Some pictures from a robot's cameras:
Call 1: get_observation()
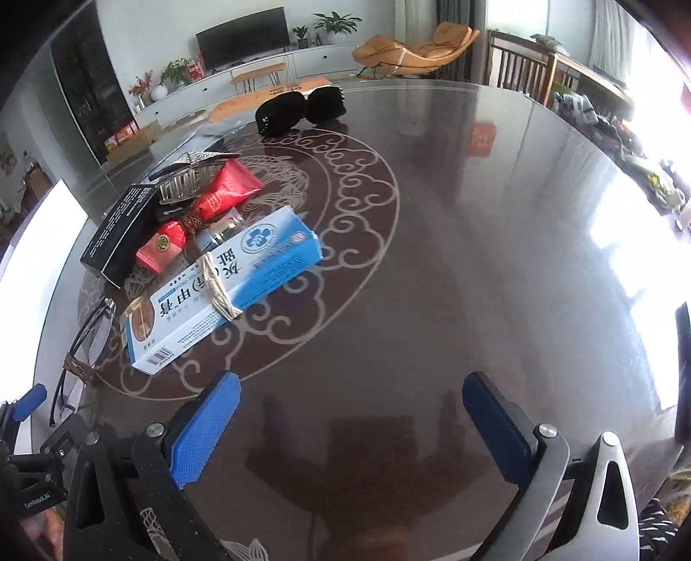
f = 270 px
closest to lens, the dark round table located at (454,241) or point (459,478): Point (459,478).
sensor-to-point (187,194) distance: 19cm.
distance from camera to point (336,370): 13cm.
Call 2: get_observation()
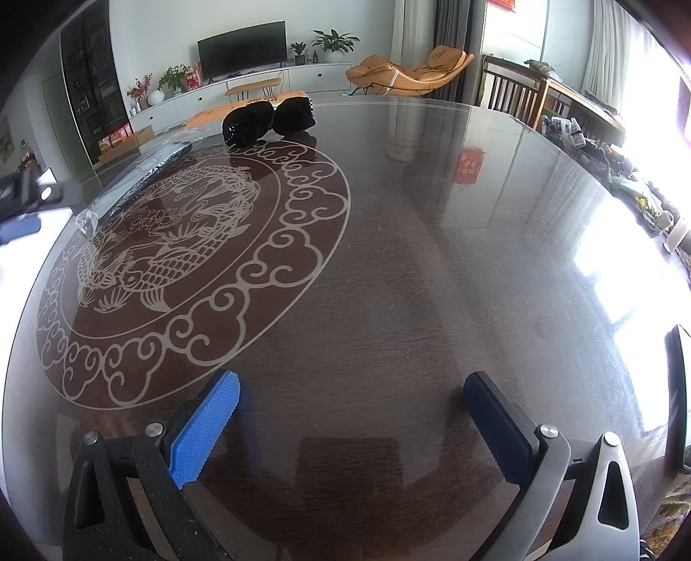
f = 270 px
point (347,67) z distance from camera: 188cm.
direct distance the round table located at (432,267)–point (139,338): 19cm.
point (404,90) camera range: 144cm.
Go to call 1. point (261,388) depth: 12cm.
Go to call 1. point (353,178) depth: 20cm.
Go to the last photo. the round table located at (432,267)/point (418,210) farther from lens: Point (418,210).
